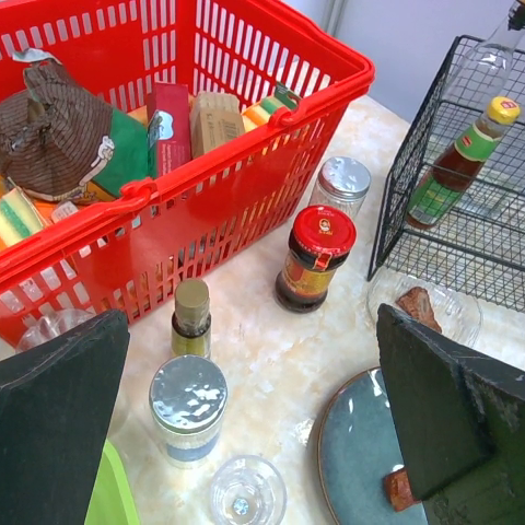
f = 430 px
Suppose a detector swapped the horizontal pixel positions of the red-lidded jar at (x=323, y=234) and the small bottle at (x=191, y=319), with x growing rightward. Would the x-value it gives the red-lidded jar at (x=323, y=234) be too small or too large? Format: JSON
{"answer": "too small"}
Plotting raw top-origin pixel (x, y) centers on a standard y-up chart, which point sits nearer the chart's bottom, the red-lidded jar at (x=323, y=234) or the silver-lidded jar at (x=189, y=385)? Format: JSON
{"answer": "the red-lidded jar"}
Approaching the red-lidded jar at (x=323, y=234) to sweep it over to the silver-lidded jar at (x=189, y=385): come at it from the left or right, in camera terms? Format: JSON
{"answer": "right"}
